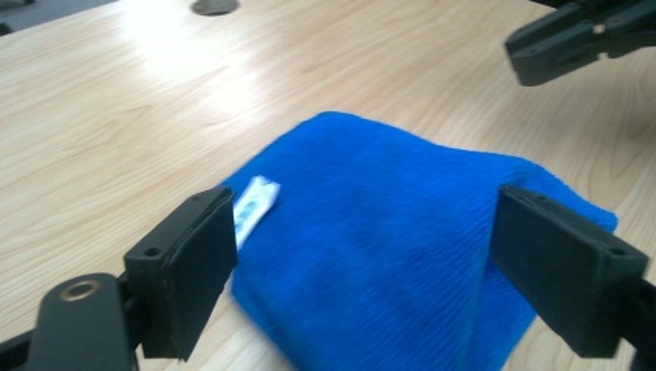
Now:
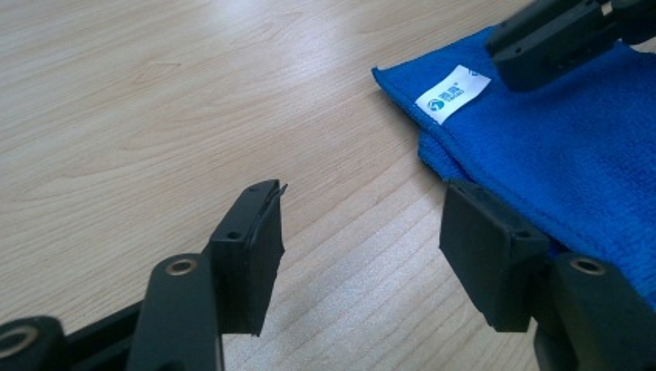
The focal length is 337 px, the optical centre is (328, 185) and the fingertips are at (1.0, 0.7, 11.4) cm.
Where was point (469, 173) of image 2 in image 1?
[264, 303]
